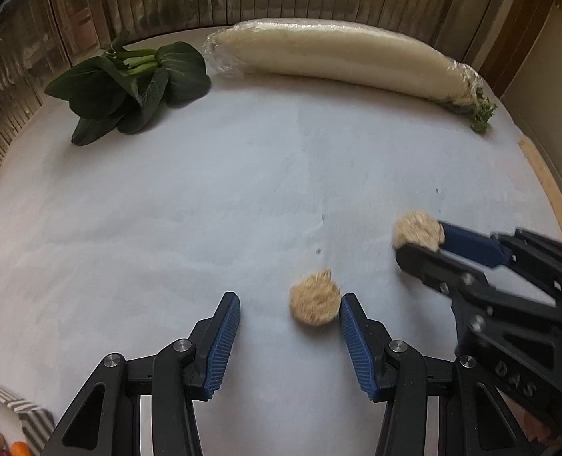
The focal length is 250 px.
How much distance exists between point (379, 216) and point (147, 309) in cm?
15.5

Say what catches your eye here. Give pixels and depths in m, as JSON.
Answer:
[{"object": "thinner disc", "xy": [315, 303], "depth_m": 0.113}, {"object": "counter", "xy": [172, 220], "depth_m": 0.145}]

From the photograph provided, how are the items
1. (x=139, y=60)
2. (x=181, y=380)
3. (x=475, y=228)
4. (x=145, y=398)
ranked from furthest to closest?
(x=139, y=60)
(x=475, y=228)
(x=145, y=398)
(x=181, y=380)

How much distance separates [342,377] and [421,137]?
21.0cm

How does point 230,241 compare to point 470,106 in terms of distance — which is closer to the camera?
point 230,241

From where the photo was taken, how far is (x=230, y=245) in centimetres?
14.0

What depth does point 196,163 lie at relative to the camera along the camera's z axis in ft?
0.542

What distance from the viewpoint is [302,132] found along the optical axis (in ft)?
0.600

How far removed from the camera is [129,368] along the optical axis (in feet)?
0.217

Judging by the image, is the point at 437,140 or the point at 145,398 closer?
the point at 145,398

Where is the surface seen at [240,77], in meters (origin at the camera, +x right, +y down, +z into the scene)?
(-0.042, -0.155, 0.217)

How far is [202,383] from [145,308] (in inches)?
3.06

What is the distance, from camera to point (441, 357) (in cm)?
11.3

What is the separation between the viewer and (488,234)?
153 millimetres

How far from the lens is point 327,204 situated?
15.5cm

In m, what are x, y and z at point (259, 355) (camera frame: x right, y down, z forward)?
(-0.012, 0.065, 0.114)

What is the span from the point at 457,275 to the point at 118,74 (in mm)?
272

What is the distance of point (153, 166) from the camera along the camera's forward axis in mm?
164
